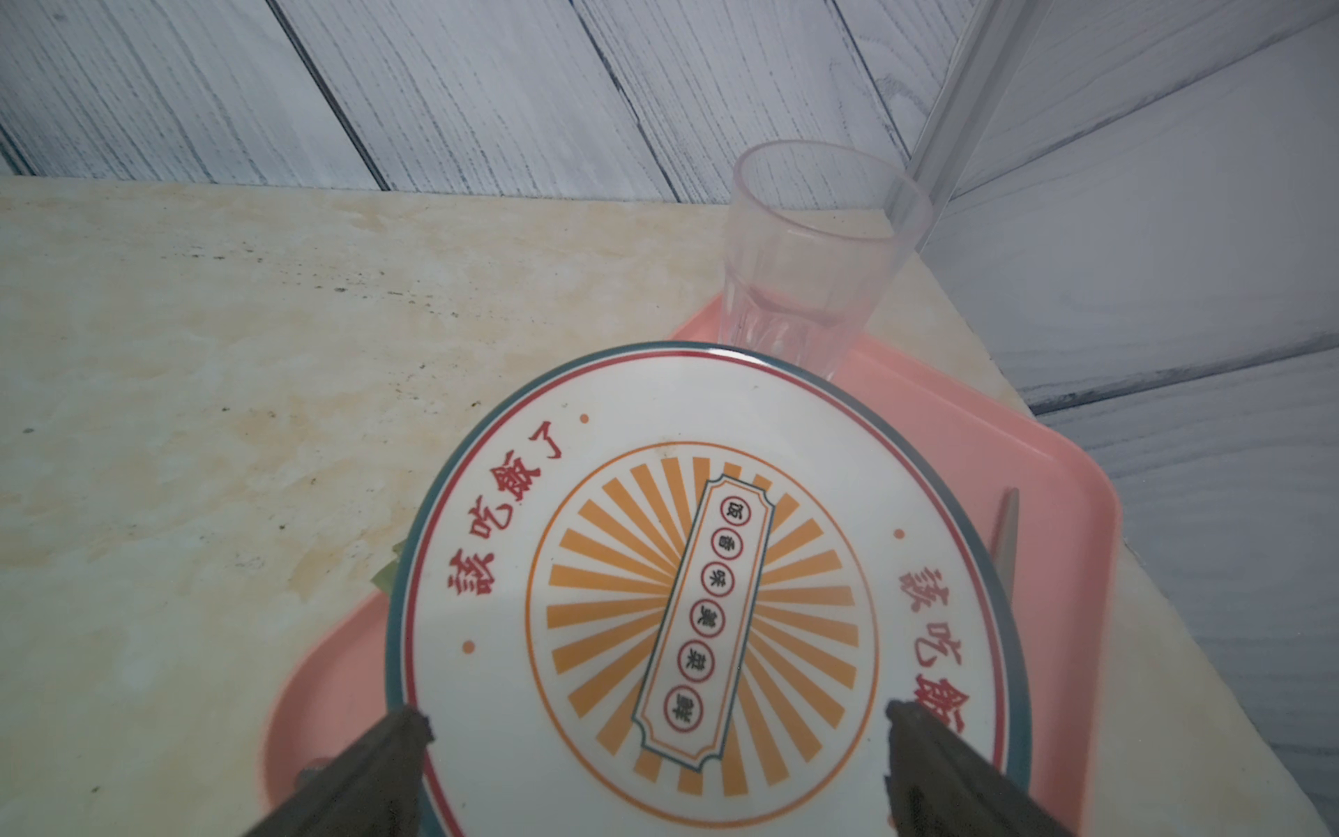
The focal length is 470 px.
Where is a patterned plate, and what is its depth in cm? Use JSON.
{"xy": [694, 565], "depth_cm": 17.4}
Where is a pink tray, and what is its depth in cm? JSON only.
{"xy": [987, 448], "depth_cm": 24.2}
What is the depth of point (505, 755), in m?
0.129
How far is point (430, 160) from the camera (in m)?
0.358
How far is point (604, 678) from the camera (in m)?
0.150
